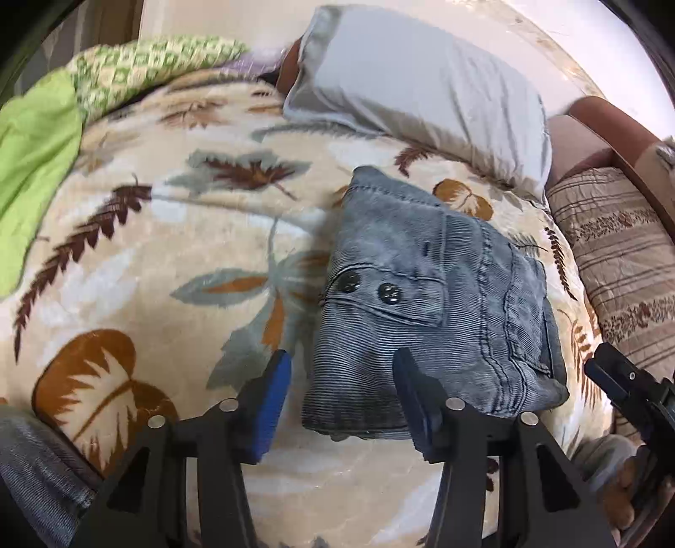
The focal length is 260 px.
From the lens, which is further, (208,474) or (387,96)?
(387,96)

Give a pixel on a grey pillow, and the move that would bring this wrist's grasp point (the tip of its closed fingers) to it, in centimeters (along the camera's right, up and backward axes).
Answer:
[426, 79], offset (20.1, 51.0, -30.7)

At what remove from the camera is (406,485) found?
0.16 m

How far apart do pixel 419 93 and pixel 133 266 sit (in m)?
0.60

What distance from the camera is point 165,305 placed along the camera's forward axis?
0.606ft

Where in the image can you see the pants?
[426,303]

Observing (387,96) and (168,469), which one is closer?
(168,469)

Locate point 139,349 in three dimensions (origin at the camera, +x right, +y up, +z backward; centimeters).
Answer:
(-15.8, -5.0, -15.7)

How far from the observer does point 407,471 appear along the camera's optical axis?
0.540ft

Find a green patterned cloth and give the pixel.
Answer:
(148, 63)

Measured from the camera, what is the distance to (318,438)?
16.6 centimetres

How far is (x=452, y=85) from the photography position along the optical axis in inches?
17.05

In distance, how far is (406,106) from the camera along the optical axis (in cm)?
44.7

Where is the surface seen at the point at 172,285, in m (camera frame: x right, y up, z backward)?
(-0.147, 0.000, -0.197)

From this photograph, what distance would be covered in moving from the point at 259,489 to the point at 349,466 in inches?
2.69

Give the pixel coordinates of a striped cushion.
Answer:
(615,252)

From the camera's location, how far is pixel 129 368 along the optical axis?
14.6 centimetres

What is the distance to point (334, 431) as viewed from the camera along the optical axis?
0.13 meters

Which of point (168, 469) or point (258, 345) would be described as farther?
point (258, 345)

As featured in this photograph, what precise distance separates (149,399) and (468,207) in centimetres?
56.1

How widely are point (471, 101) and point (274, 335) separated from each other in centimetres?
63.0
